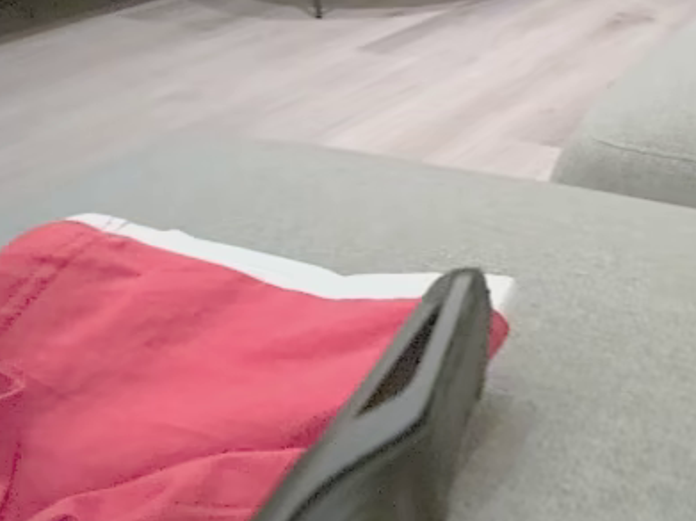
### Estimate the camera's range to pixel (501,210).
48.8 centimetres

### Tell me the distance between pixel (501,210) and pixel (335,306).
19.5 centimetres

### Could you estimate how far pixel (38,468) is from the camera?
29.5 centimetres

